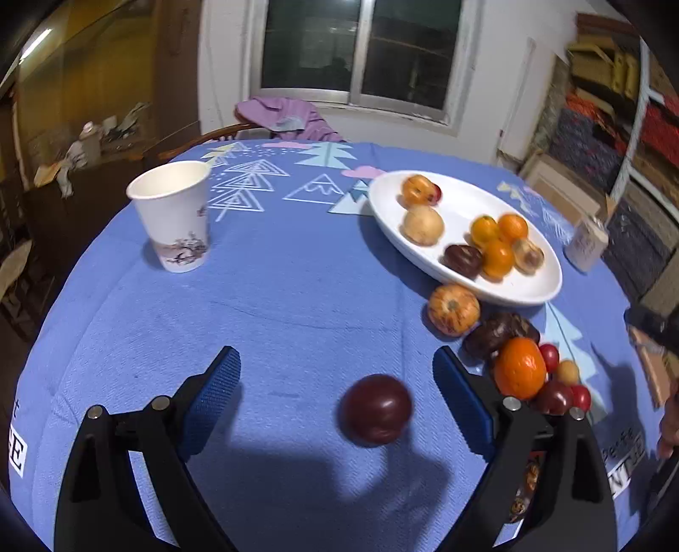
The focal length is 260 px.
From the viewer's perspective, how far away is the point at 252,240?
0.249 metres

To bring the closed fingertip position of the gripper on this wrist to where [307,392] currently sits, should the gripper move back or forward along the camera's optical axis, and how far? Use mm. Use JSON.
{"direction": "forward", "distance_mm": 20}

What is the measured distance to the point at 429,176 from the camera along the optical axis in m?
0.351

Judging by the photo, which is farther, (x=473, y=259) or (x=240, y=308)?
(x=473, y=259)

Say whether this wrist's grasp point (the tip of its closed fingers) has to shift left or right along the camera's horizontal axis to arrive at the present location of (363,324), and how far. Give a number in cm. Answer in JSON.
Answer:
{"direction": "right", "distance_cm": 2.1}

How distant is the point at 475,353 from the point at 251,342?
0.159 m

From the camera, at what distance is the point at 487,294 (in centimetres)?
17.9

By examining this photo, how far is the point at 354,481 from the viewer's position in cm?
11.3

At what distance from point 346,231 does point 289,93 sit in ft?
4.245

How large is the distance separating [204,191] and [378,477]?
231mm

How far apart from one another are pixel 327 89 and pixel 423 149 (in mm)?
615

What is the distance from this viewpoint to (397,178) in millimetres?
330

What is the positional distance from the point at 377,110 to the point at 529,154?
977 mm

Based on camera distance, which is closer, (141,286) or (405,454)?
(405,454)

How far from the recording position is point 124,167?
25.31 inches

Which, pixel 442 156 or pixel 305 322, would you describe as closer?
pixel 305 322

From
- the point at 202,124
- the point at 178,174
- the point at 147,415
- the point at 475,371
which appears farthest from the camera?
the point at 202,124

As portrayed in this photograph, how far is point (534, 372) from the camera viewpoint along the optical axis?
13.1cm

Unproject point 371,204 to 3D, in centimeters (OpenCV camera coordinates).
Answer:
(3.5, -7.3, 24.7)

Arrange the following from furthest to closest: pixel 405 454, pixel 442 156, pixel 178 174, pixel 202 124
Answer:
1. pixel 202 124
2. pixel 442 156
3. pixel 178 174
4. pixel 405 454

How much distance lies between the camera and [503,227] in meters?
0.278

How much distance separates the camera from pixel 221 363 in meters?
0.094

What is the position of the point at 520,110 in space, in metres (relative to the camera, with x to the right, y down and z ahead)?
(1.061, -0.972, 0.970)

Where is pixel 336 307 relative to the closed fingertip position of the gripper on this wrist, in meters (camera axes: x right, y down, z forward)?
(0.001, -0.014, 0.071)

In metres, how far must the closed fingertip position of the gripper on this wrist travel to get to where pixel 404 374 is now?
0.066

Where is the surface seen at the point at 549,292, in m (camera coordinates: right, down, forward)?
(0.218, 0.013, 0.200)

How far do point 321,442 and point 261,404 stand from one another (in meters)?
0.042
